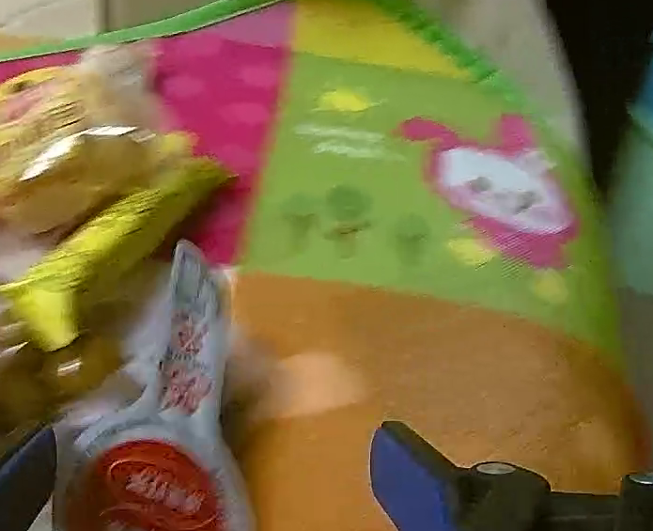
* **the spot at pixel x=142, y=209 depth (from camera):** 0.253 m.
* **d(the spot at pixel x=142, y=209, the spot at pixel x=87, y=22):** 0.436 m.
* **the spot at pixel x=629, y=495 vs the spot at pixel x=76, y=265 nearer:** The spot at pixel x=629, y=495.
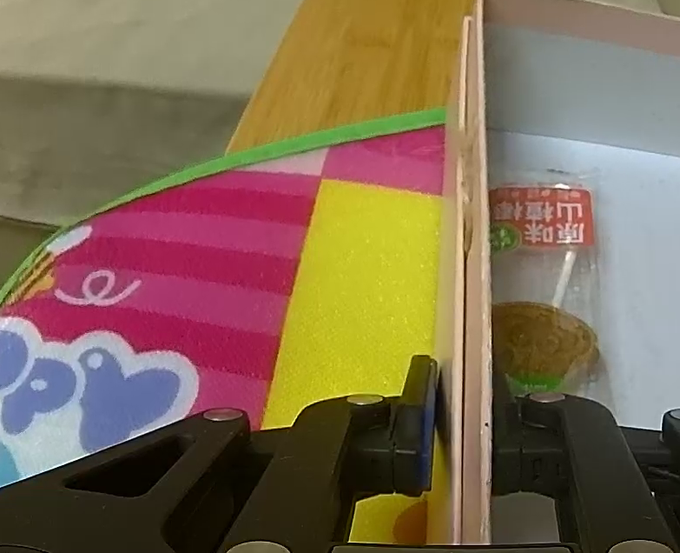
* **the spot at pixel x=175, y=441 depth (from camera):** 0.093 m.
* **d(the spot at pixel x=487, y=76, the spot at pixel x=656, y=393):** 0.129 m.
* **the spot at pixel x=656, y=393 vs the spot at pixel x=487, y=76 nearer:** The spot at pixel x=656, y=393.
